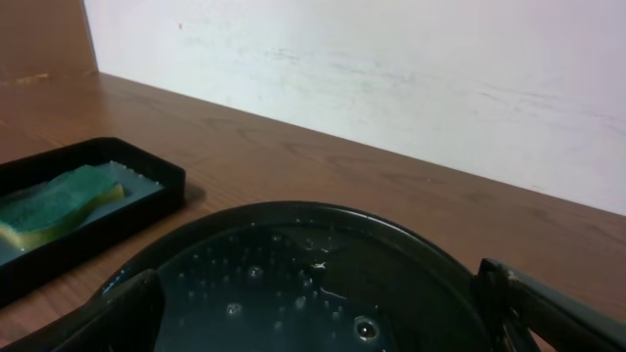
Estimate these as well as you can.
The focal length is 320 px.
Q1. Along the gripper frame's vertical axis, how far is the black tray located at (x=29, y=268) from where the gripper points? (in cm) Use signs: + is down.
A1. 11.1

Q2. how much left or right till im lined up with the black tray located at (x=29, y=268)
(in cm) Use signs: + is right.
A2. -23.7

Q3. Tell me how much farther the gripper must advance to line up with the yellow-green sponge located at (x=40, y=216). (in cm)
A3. 20.4

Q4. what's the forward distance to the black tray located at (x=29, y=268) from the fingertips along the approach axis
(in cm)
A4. 13.4

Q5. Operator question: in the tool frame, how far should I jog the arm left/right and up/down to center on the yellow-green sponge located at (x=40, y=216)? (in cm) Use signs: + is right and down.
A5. -28.0, 10.3

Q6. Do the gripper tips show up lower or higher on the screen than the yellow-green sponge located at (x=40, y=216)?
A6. lower

